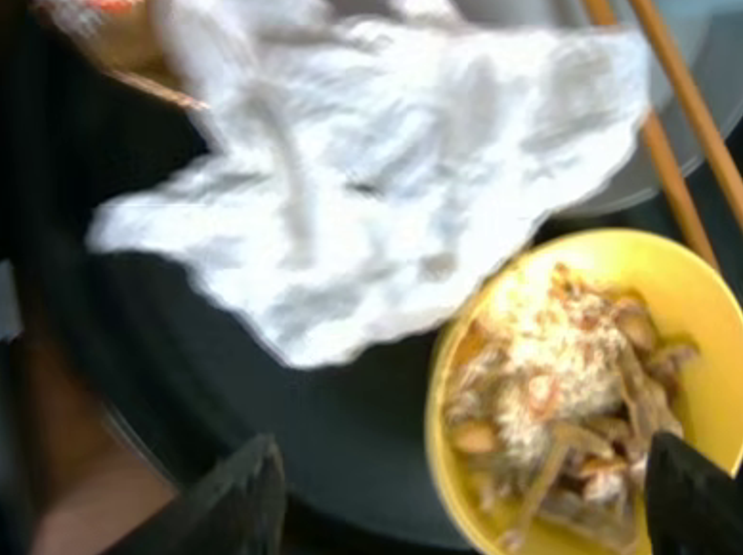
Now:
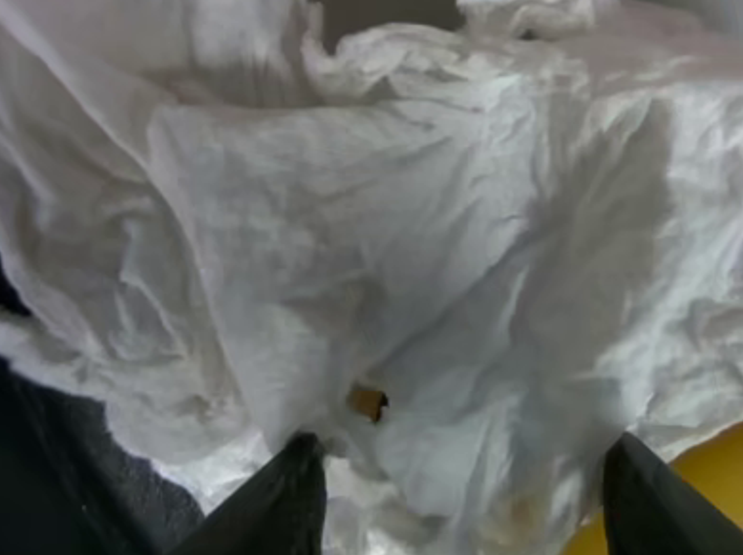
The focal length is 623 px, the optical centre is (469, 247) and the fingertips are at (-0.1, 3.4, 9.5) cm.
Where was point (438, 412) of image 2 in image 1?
[400, 192]
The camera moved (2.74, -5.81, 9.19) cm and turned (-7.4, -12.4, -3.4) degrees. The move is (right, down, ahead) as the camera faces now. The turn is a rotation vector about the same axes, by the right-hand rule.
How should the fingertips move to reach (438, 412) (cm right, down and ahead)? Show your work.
In image 1: (400, 192)
Lens distortion: small
Without the rotation = (400, 192) rotated by (7.4, 12.4, 3.4) degrees = (541, 109)
Disparity in y = 109 − 412 = -303 px
Pixels from centre = 109 − 247 = -138 px
Depth = (focal length × move down − pixels from centre × move ahead) / disparity = (623 × (-5.81) − (-138) × 9.19) / (-303) = (-3619.63 − (-1268.22)) / (-303) = -2351.41 / (-303) = 7.8 cm
Right of the camera = (x − centre x) × depth / focal length = (438 − 469) × 7.8 / 623 = -0.4 cm
Down from the camera = (y − centre y) × depth / focal length = (412 − 247) × 7.8 / 623 = 2.1 cm
From the fingertips = (right, down, depth) − fingertips = (-0.4, 2.1, 7.8) − (-0.1, 3.4, 9.5) = (-0.3, -1.3, -1.7) cm
Would closing now pinch that exact spot? no
